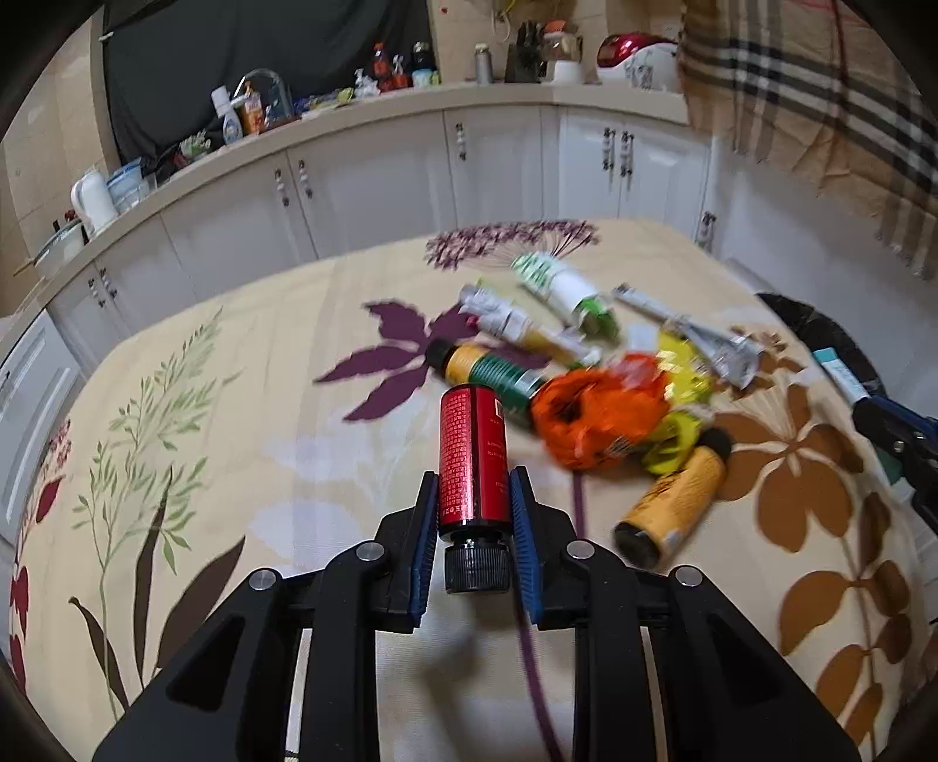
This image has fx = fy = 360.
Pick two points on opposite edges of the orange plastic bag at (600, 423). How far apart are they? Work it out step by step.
Physical span ≈ 4.0 cm
Edges: (600, 369), (600, 466)
Apparent span = 466 - 369 = 97 px
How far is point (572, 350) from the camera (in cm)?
18.2
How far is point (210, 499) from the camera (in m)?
0.15
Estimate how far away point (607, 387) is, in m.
0.13
